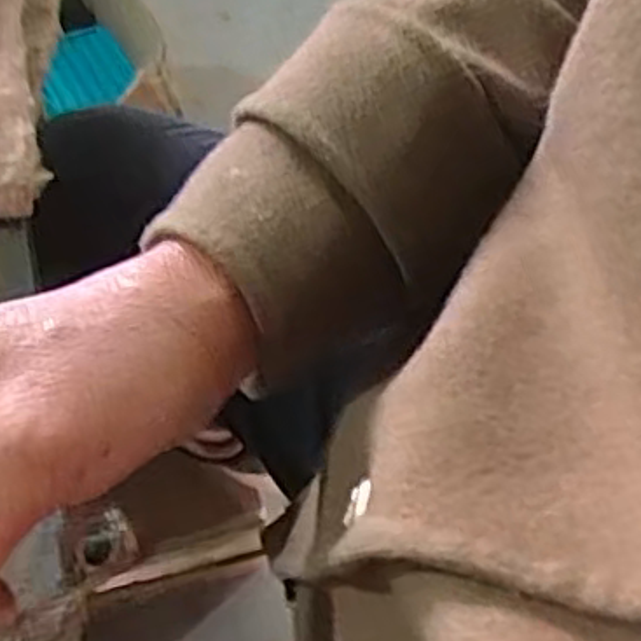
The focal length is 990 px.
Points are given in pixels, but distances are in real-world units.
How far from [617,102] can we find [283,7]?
130.6cm

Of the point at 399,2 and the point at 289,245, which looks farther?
the point at 399,2

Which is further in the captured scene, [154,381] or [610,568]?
[154,381]

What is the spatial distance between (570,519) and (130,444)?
0.10 m

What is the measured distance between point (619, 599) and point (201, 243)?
13.0 cm

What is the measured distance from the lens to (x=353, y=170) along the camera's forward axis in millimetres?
273

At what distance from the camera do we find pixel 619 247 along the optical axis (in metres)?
0.21

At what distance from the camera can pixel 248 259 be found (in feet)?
0.86

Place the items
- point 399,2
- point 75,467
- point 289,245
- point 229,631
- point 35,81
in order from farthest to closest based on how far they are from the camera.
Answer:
point 229,631 → point 35,81 → point 399,2 → point 289,245 → point 75,467

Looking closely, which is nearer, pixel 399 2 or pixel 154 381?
pixel 154 381

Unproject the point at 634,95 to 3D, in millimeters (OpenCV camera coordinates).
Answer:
(63, -45, 199)

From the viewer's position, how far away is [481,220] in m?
0.29

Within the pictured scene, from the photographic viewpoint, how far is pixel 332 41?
291mm

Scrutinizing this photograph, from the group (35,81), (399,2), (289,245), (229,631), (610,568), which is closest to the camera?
(610,568)

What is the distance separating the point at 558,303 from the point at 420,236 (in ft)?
0.16

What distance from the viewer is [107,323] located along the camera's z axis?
0.24 m

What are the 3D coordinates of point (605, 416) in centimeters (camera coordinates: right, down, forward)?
(6.3, 2.1, 22.5)

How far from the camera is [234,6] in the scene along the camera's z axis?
1.39 meters

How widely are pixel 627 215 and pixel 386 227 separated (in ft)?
0.29

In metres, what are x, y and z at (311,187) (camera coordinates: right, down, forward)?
(-0.002, -0.037, 0.270)

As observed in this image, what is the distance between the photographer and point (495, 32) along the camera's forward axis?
303 mm

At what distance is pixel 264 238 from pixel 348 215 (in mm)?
25

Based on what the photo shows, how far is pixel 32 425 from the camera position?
0.22m
